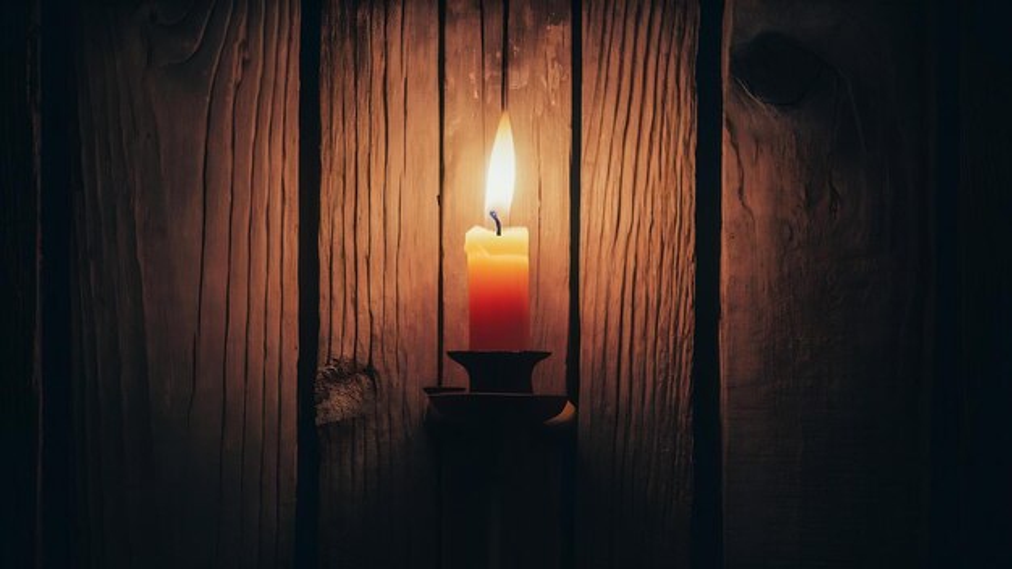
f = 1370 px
- Give me the depth of the surface at (x=453, y=238). I need it in centimeters.
- 58.3 cm
- Tell me the distance from the viewpoint to the candle flame. I need it in centimeters.
- 55.1 cm
- Please report the distance between the lens and the candle holder near (x=498, y=391). I need it in centimeters.
- 53.4 cm
- At what distance from the camera does the burning candle appear? I need it in centimeters.
- 52.7 cm
- How far off is the surface at (x=193, y=434) from whoever took this picture? I need it in centimeters.
- 58.9 cm
